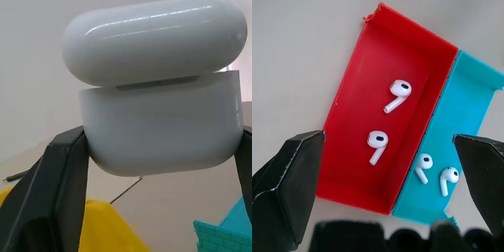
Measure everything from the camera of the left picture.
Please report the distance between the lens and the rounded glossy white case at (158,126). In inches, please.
3.4 in
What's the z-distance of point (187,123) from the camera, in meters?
0.085 m
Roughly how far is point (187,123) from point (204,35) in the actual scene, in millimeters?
26 mm
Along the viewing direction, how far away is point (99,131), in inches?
3.5 in
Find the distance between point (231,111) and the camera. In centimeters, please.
8.5 cm
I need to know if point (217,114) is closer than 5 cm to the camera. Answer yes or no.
no
